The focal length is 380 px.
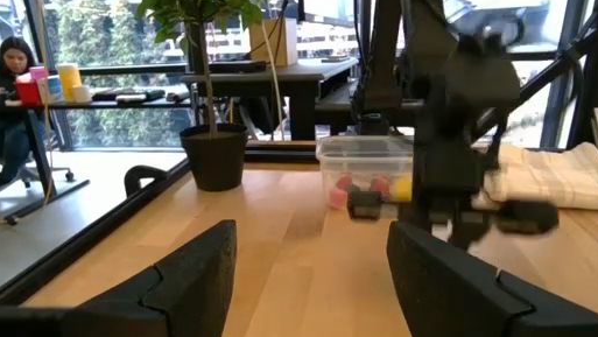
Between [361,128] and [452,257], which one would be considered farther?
[361,128]

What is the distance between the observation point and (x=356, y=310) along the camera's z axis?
354mm

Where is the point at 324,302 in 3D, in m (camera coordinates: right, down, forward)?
(0.024, 0.130, 0.367)

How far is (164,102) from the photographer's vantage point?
1.95 meters

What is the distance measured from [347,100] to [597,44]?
577 mm

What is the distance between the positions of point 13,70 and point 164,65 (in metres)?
1.15

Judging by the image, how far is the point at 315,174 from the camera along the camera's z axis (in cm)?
70.7

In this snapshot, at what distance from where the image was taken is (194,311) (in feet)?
0.23

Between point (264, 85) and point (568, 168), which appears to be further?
point (264, 85)

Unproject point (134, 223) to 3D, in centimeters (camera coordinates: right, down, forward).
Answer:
(-23.9, 8.0, 53.6)

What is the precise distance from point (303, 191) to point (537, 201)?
13.66 inches

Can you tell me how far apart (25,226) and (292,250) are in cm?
226.6

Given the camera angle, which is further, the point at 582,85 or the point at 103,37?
the point at 103,37

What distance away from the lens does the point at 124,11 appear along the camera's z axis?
2.93 meters

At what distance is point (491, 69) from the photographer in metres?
0.34

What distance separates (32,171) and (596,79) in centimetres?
283.0

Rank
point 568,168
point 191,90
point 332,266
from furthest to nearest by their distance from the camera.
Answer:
1. point 191,90
2. point 568,168
3. point 332,266

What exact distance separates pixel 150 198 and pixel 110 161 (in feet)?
9.62

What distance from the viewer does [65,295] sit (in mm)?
378

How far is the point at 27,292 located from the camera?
1.229 ft

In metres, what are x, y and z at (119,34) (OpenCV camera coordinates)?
(-1.459, -1.089, 2.985)

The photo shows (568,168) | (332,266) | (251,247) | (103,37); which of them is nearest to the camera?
(332,266)

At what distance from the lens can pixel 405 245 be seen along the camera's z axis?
0.10 m
